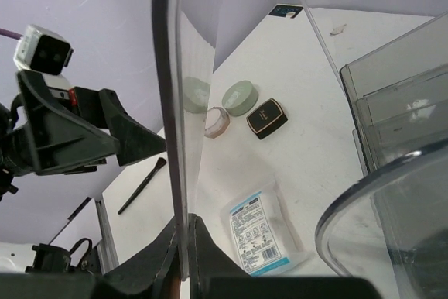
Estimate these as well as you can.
The z-distance from the camera to the small black compact is 555 millimetres.
Width-wise, the small black compact comes in at 65 millimetres.
